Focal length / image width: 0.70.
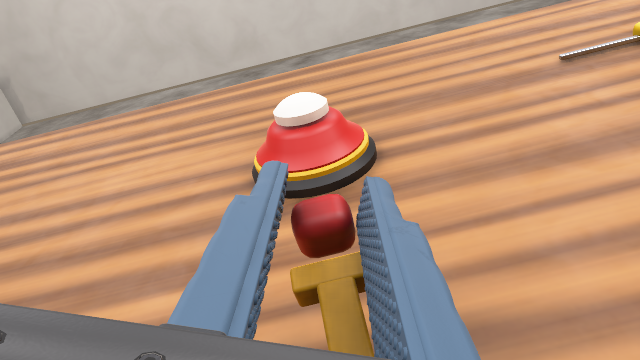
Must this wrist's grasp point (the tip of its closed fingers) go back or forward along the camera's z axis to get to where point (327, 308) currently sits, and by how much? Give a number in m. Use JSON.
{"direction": "back", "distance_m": 0.032}

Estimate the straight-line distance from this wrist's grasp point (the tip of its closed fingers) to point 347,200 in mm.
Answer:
146

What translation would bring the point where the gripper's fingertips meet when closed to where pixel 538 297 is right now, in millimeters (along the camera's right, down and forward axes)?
(111, 54, 24)

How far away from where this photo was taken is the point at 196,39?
14.425 feet

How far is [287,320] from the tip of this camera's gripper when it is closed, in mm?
90

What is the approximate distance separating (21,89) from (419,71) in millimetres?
4984

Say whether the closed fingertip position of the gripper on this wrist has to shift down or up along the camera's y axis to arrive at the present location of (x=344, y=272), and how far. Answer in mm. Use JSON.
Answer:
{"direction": "down", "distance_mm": 32}

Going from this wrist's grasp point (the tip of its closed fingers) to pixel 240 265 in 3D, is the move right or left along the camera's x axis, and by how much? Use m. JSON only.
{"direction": "left", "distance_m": 0.022}

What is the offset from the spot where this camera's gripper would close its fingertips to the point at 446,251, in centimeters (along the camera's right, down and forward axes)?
(7.6, 3.8, 6.9)

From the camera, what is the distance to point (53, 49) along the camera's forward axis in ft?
14.121

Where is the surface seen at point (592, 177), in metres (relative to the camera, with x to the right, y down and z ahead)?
(0.186, -0.002, 0.309)

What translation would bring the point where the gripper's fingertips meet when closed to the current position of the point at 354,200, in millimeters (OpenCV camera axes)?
(25, 10, 142)

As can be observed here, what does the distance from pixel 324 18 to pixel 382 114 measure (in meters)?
4.224

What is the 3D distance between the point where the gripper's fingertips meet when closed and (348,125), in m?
0.199

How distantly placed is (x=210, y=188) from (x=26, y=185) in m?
0.274

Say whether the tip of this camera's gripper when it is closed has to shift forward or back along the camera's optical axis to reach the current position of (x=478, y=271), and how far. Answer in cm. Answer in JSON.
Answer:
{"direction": "forward", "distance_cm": 4.8}

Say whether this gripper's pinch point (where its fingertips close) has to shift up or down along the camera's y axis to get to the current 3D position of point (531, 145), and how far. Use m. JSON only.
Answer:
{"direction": "up", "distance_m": 0.034}

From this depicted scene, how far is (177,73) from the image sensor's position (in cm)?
452.8

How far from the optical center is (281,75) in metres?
0.715

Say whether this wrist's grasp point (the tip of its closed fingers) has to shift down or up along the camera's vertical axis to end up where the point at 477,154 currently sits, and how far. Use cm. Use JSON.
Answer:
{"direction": "up", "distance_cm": 2.7}
